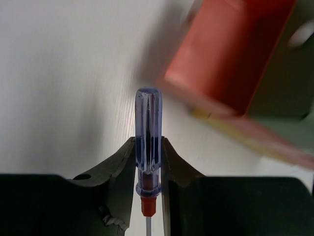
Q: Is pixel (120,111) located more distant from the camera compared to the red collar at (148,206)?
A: yes
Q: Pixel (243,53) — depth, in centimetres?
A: I'd estimate 30 centimetres.
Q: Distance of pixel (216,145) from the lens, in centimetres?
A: About 38 centimetres.
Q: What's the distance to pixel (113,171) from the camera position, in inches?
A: The depth is 3 inches.
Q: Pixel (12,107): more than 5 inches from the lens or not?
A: yes
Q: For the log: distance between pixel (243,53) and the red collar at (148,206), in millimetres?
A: Estimated: 269 millimetres.
